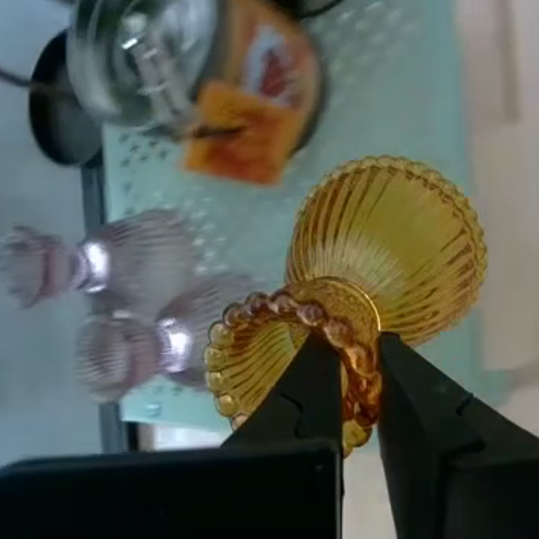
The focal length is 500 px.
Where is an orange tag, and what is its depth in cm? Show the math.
Position in the image: (245, 156)
Endpoints: (232, 178), (254, 97)
Span in pixels = sqrt((254 - 232)^2 + (178 - 97)^2) = 84 px
Real span: about 3.4 cm
Distance = focal length * real span / span in pixels = 500 * 3.4 / 84 = 20.2 cm
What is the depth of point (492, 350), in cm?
39.2
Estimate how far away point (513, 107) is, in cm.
38.4
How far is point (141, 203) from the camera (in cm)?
32.8
